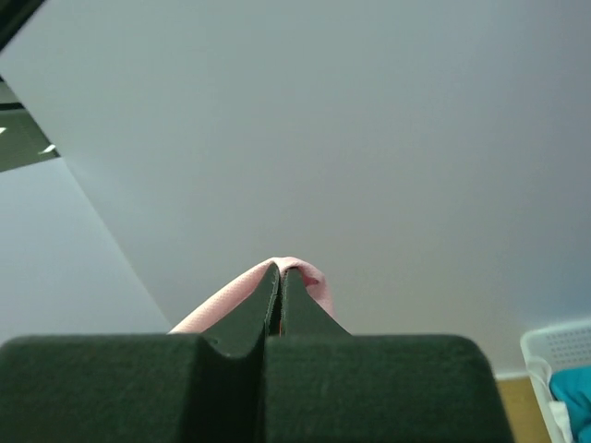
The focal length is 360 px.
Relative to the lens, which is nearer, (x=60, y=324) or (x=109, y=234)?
(x=60, y=324)

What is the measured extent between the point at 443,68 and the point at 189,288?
0.826m

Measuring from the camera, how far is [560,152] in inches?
24.43

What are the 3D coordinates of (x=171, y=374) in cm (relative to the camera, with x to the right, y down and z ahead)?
(-1.1, 1.3, 3.2)

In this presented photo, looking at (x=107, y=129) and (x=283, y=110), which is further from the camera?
(x=107, y=129)

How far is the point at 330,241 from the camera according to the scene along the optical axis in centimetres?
82.8

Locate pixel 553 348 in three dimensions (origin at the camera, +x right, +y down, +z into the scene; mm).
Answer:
(530, 259, 742)

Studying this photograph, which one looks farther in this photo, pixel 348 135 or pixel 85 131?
pixel 85 131

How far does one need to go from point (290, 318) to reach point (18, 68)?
1.127m

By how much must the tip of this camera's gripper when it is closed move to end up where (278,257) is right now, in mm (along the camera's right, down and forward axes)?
(-42, 65, 738)

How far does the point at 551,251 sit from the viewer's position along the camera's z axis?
693 millimetres

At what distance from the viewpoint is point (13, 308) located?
2.601 feet

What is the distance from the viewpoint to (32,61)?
86.0 cm

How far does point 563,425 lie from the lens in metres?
0.567

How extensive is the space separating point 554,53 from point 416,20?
0.221 metres

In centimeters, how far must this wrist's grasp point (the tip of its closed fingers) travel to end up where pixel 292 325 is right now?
6.6

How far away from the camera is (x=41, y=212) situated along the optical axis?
0.897 metres

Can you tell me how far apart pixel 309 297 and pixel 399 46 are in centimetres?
63.8

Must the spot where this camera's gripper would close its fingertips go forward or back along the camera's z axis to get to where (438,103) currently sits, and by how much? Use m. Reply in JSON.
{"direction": "forward", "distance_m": 0.496}

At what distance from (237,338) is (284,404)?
0.155 feet

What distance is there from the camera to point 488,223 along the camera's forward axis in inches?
27.87

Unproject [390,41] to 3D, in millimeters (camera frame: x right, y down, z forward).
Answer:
(160, -315, 625)

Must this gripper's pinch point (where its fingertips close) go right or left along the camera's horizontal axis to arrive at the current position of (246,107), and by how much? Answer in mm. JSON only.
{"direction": "left", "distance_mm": 102}

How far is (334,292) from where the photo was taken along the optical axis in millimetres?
884

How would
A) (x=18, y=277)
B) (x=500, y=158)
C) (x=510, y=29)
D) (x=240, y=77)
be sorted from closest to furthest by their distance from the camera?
(x=510, y=29) → (x=500, y=158) → (x=240, y=77) → (x=18, y=277)

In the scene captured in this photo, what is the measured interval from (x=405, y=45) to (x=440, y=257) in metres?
0.423

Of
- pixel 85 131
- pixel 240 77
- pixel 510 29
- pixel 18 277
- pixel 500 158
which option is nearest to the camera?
pixel 510 29
